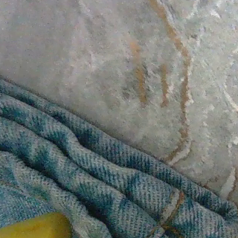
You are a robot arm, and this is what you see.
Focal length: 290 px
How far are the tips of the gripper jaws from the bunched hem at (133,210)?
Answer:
0.021 metres
